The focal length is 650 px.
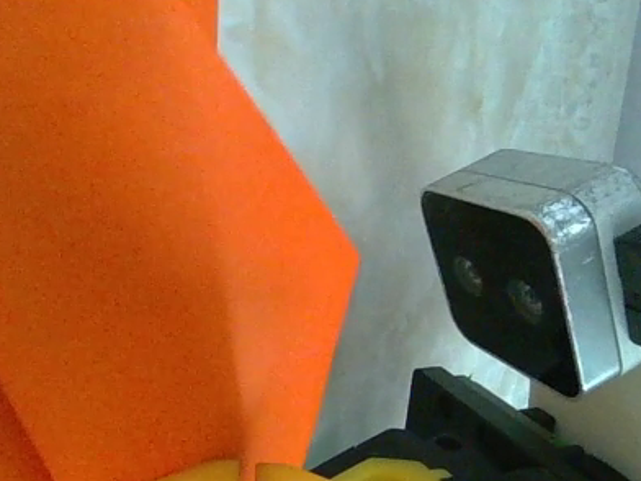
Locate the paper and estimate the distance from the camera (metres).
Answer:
[25,190], 0.071 metres

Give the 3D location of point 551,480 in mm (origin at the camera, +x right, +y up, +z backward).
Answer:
(47, -49, -137)

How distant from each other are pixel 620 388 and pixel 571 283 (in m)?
0.039

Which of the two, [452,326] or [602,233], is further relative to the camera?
[452,326]

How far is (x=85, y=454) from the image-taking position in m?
0.083

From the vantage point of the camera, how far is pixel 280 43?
12.7 centimetres

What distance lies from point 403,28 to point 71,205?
0.124m

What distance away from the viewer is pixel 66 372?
7.9 centimetres

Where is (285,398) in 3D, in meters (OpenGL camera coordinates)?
(-0.006, -0.025, -0.101)

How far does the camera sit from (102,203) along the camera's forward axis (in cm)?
7.7

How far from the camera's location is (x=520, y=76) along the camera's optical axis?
0.929 ft

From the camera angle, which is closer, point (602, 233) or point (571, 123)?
point (602, 233)

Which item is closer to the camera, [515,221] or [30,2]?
[30,2]

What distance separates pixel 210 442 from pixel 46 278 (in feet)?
0.115

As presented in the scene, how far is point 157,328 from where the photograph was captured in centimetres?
8.4

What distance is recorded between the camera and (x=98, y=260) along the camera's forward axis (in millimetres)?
78

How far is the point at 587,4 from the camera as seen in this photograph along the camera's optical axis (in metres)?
0.377
